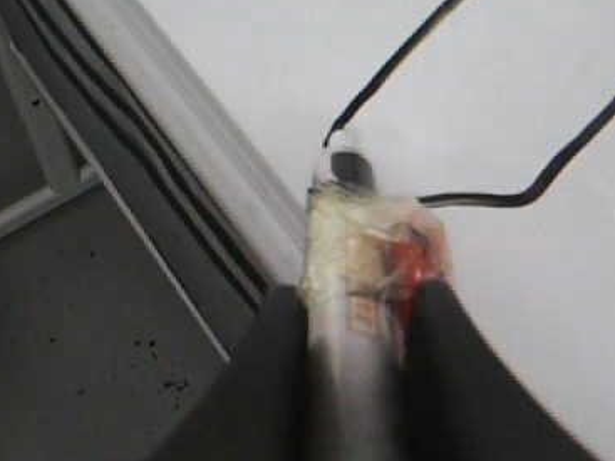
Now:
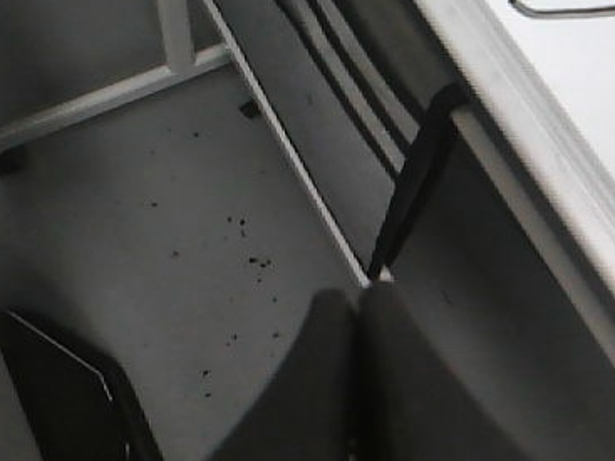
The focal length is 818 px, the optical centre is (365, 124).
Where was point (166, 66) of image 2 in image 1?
[48, 187]
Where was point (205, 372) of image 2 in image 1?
out of view
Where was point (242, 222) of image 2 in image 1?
[151, 343]
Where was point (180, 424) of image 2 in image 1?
out of view
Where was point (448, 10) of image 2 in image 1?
[252, 207]
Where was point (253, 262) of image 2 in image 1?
[169, 386]
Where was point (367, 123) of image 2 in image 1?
[234, 271]
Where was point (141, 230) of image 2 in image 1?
[40, 372]
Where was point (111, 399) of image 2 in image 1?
out of view
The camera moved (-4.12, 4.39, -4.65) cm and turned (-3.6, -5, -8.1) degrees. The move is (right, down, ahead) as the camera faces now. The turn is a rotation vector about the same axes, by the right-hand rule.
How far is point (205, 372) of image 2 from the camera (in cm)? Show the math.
Match in image 1: out of view, so can't triangulate
Depth by eye ≈ 107.2 cm
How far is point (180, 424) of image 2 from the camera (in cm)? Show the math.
Match in image 1: out of view, so can't triangulate
Depth by eye ≈ 103.9 cm
